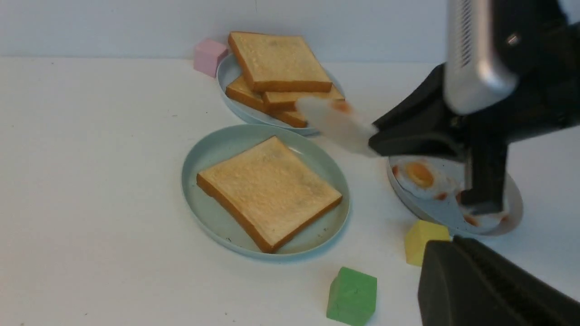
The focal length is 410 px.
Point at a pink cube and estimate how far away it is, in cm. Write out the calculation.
Pixel: (208, 56)
Edge pixels: (200, 71), (216, 41)
Size in the image = √((216 - 200)² + (71 - 41)²) = 34 px
Actual size ≈ 4.7 cm
Depth = focal length × actual size / size in the image = 410 × 4.7 / 34 = 56.7 cm
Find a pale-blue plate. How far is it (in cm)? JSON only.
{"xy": [231, 74], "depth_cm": 57.4}
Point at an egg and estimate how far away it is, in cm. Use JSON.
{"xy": [337, 124], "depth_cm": 33.5}
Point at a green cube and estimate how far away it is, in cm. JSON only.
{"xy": [352, 296], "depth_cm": 35.0}
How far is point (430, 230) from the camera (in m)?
0.429
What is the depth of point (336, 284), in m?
0.365
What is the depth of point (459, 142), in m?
0.270
